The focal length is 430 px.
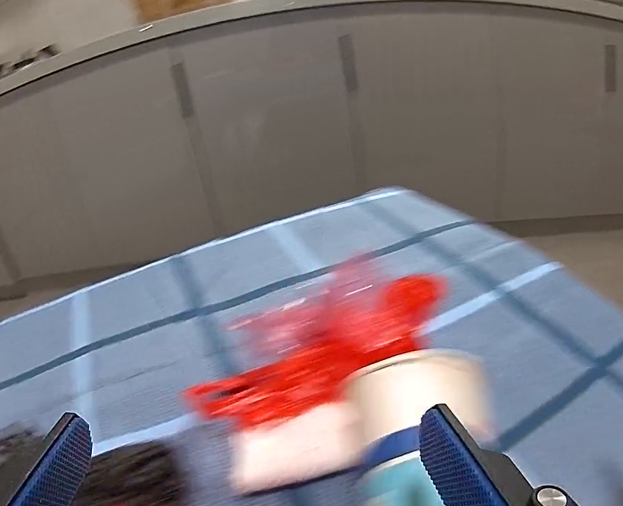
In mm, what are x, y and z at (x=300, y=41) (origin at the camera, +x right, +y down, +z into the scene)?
(-12, -530, 999)

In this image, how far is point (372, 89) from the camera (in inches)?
41.89

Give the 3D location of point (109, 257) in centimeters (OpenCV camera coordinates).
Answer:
(-64.6, 0.5, 128.7)

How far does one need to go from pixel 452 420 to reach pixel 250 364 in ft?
0.65

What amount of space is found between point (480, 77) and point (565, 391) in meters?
1.03

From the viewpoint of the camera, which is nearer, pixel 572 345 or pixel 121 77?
pixel 572 345

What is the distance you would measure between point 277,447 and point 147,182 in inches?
43.69

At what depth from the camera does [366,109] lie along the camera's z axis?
109.3 centimetres

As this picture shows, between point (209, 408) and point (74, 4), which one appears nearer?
point (209, 408)

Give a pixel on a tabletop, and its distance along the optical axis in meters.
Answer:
(572, 325), 0.274 meters

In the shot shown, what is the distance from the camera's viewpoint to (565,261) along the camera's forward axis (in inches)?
46.12

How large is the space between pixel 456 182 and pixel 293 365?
1097 millimetres

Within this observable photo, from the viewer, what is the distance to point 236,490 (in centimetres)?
19.9

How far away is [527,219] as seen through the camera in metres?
1.26

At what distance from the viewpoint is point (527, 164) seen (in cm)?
116.4

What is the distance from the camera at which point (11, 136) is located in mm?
1061

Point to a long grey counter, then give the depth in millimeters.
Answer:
(397, 3), 950 millimeters

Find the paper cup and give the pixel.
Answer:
(411, 459)

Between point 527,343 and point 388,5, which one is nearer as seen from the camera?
point 527,343

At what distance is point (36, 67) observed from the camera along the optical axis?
96.4 cm

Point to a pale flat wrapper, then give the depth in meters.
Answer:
(292, 452), 0.200 meters
